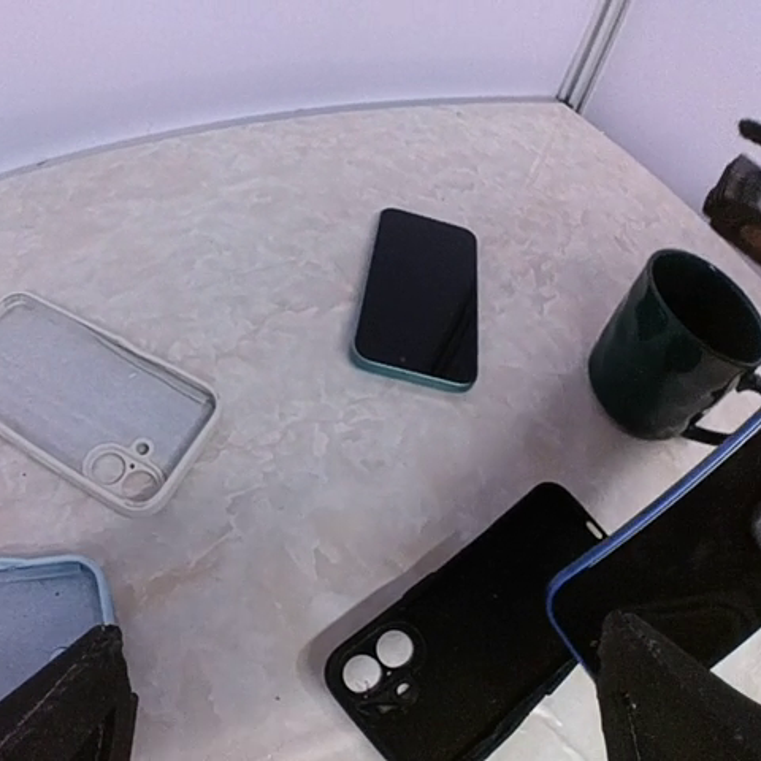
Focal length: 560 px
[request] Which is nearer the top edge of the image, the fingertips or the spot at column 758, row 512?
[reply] the spot at column 758, row 512
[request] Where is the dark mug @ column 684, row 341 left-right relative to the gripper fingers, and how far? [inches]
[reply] right 6.5 in
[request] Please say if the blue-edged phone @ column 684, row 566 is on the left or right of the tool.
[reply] right
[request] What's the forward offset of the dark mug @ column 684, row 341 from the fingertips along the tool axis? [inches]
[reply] 6.7 in
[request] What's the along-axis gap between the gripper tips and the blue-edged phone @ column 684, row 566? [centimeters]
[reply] 5.3 cm
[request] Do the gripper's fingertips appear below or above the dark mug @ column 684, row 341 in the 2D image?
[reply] below
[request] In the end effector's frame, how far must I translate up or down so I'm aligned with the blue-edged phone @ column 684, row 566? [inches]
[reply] down 1.6 in
